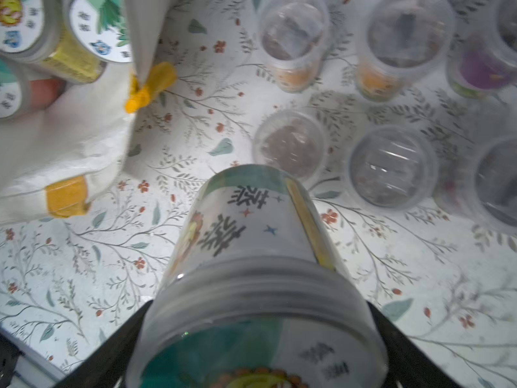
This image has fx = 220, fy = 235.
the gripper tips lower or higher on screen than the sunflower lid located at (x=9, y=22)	lower
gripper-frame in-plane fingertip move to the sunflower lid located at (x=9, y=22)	26.2 centimetres to the left, then 13.3 centimetres up
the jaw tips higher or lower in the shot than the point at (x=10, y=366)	higher
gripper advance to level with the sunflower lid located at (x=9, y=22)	20.7 centimetres
